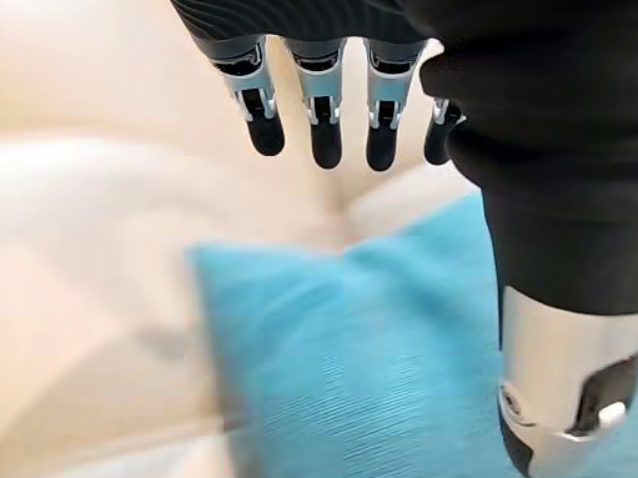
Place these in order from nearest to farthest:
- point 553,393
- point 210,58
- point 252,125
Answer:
point 553,393, point 210,58, point 252,125

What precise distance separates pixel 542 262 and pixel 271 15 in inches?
2.81

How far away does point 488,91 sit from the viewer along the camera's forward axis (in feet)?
0.168

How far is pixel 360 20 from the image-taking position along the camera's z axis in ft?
0.263

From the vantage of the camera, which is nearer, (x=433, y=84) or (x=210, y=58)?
(x=433, y=84)

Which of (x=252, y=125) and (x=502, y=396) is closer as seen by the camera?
(x=502, y=396)

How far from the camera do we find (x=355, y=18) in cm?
8.0

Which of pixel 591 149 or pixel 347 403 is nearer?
pixel 591 149

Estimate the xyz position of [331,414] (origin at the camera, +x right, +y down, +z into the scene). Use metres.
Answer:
(0.006, 0.079, 0.176)

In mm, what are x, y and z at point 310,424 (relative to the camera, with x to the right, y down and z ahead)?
(-4, 84, 177)

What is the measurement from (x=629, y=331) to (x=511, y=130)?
3.8 cm

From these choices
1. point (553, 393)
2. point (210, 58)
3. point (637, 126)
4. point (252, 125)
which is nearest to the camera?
point (637, 126)

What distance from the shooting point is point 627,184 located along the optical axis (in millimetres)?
47

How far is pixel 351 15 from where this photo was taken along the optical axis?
7.9 cm

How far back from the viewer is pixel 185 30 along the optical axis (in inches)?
14.12

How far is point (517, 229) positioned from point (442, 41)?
31 mm

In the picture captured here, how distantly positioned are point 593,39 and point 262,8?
0.206 feet

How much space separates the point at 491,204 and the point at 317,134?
5.25 inches

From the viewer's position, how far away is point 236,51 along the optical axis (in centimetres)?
11.2

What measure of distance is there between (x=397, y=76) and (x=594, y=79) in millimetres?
111

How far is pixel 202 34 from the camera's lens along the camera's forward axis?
9.6 cm

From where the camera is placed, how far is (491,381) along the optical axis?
171mm

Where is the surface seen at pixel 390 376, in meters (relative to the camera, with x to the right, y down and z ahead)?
(0.031, 0.059, 0.167)
